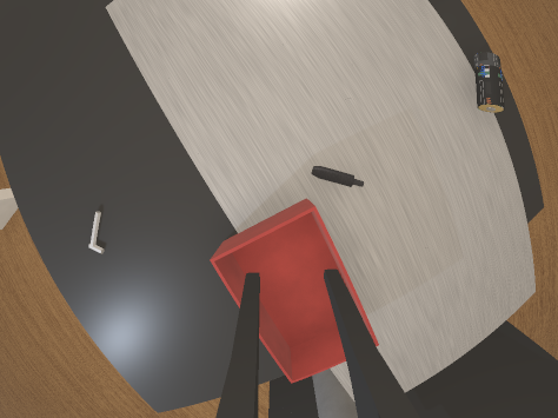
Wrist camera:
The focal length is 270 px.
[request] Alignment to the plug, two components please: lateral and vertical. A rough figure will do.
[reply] 49 millimetres to the right, 19 millimetres up
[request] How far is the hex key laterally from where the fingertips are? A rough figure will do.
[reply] 197 millimetres to the left
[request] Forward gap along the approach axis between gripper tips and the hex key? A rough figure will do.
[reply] 121 millimetres
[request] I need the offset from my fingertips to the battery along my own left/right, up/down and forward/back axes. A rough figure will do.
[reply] 217 millimetres to the right, 130 millimetres up, 120 millimetres forward
